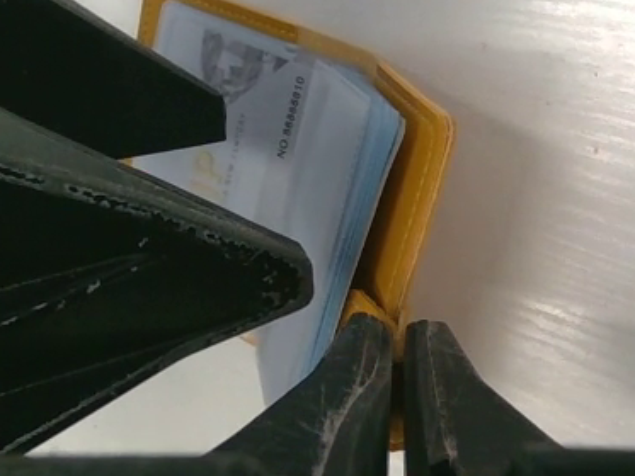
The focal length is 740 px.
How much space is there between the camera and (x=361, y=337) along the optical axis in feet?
0.420

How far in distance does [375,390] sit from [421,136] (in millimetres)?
62

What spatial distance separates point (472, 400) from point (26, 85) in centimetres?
14.2

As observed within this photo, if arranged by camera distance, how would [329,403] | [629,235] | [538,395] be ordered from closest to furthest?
[329,403] → [629,235] → [538,395]

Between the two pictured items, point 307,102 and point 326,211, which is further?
point 307,102

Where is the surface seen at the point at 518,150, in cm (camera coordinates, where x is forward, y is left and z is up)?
(19.1, -5.4, 2.3)

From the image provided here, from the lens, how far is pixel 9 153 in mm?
111

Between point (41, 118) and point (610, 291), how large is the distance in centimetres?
15.1

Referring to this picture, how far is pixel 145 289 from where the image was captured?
13.5cm

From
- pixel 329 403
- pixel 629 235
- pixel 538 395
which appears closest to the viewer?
pixel 329 403

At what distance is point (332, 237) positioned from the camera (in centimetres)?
17.0

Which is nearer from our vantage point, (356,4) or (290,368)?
(290,368)

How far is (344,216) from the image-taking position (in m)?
0.166

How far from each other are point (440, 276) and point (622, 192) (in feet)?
0.187

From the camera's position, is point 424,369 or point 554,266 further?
point 554,266

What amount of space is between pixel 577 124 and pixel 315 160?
0.225 ft

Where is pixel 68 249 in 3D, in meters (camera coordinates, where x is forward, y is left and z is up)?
(0.124, 0.039, -0.002)

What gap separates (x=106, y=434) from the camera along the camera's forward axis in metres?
0.305

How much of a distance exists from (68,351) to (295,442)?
0.065 m

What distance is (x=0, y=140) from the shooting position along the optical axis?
11.2 cm

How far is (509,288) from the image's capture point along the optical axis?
19.8 centimetres

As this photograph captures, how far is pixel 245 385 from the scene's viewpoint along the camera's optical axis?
0.847 ft

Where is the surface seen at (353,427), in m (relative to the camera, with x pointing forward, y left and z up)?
(0.089, -0.005, -0.023)
